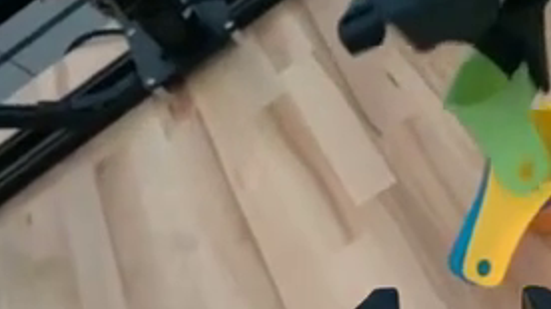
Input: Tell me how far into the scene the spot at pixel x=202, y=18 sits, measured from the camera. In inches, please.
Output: 29.7 in
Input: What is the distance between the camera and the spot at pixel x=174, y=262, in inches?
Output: 24.6 in
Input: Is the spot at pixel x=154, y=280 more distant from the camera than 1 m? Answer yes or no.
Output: No
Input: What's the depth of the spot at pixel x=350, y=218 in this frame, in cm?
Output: 54.8 cm
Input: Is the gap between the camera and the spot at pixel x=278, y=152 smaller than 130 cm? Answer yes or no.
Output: Yes
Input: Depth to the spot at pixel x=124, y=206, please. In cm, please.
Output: 70.6 cm
